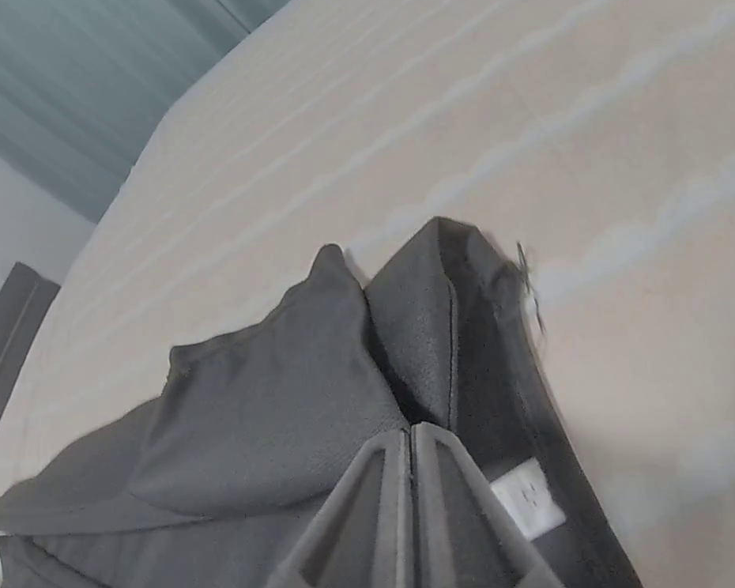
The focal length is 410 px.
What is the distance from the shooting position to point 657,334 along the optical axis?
0.360ft

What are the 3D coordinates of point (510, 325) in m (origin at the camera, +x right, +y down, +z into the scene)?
(0.050, 0.012, 0.139)

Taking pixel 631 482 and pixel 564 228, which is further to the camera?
pixel 564 228

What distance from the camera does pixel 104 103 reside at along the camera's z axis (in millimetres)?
1600

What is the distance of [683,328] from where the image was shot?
105 mm

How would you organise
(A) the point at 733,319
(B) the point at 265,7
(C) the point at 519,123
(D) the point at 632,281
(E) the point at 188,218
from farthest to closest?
1. (B) the point at 265,7
2. (E) the point at 188,218
3. (C) the point at 519,123
4. (D) the point at 632,281
5. (A) the point at 733,319

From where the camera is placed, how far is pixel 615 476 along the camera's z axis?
4.02 inches

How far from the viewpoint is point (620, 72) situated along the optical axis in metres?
0.157

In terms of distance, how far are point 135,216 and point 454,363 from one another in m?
0.699

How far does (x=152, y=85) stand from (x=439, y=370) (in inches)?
76.01

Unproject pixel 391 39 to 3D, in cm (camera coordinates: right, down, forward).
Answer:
(2.0, -23.9, 33.9)

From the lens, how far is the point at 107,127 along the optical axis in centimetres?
172.6

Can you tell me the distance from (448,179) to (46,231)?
262.6 centimetres

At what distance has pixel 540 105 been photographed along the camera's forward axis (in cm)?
18.1

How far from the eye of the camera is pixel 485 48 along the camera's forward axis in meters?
0.235

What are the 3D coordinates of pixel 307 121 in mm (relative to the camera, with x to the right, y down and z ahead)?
(-58, -159, 358)

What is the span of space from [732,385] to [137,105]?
2.116 meters

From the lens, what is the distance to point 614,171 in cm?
14.1

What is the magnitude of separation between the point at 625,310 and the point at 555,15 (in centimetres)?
20.6

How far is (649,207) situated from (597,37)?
122 mm

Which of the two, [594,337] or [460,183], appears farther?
[460,183]

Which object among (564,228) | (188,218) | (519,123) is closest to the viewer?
(564,228)

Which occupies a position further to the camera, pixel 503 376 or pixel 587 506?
pixel 503 376
